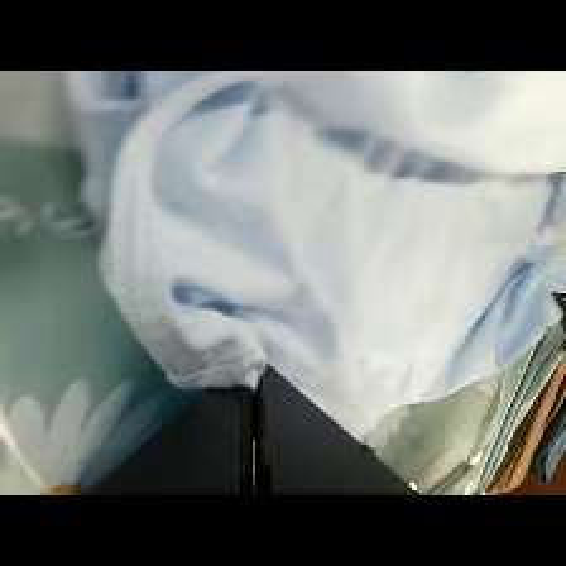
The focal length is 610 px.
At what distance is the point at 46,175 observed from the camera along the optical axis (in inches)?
6.32

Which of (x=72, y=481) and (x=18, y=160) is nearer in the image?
(x=18, y=160)

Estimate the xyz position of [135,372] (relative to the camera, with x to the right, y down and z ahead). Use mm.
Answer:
(-47, 29, 221)

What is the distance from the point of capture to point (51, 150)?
15.9 cm

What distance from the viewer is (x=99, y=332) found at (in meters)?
0.201

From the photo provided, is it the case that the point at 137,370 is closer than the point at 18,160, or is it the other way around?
the point at 18,160

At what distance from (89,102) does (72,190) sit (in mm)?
25

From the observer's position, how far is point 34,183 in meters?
0.159

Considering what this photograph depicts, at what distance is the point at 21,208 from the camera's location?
15.9cm

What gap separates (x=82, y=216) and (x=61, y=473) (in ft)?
0.324

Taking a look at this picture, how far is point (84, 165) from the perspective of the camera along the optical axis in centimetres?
16.8

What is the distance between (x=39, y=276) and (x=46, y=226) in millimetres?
15

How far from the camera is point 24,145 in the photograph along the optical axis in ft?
0.500

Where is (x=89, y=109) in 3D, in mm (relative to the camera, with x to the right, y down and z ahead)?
(-46, -48, 160)

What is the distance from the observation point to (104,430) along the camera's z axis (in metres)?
0.222

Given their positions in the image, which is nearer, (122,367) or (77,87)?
(77,87)

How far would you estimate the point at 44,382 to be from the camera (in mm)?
190

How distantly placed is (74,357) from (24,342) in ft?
0.063

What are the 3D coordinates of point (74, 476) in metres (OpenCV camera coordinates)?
(-0.069, 0.067, 0.222)

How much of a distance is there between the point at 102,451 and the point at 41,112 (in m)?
0.127

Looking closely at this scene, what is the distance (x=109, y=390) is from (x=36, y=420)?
2.7 centimetres
